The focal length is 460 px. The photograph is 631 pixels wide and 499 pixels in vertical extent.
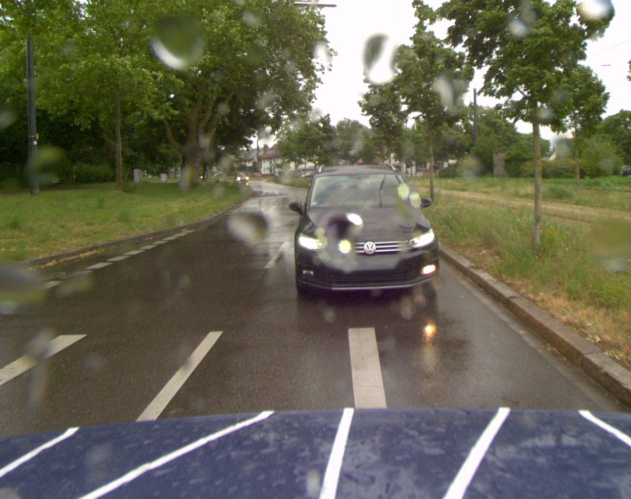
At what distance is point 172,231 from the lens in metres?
13.4

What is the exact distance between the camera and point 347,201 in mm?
8410

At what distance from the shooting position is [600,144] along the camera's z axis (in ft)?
125

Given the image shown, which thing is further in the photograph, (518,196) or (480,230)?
(518,196)

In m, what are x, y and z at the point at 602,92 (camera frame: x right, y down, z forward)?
(14.20, -7.62, 20.66)

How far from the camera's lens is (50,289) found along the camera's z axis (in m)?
7.52

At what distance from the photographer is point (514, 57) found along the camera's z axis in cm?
632

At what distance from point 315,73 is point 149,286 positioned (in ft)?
94.9

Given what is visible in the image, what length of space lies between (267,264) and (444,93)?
26.6ft

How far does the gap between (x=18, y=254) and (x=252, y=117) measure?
106 ft

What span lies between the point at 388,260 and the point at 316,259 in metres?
0.86

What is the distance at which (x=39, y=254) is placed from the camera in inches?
386

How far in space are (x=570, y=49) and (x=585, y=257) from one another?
3142 millimetres

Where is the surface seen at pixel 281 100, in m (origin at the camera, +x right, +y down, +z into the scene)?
(-2.60, -11.88, 35.61)

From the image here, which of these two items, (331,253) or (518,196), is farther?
(518,196)

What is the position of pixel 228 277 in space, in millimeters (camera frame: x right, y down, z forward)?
(-1371, 406, 7813)

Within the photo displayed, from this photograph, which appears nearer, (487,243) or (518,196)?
(487,243)

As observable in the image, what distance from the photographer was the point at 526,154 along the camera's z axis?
151ft

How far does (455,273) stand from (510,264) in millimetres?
821

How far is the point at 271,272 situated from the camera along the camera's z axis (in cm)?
799

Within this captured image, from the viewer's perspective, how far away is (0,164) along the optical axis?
85.5 ft

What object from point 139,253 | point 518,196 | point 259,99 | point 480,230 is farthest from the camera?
point 259,99

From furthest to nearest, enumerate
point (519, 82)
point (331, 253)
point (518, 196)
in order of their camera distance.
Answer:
point (518, 196)
point (519, 82)
point (331, 253)
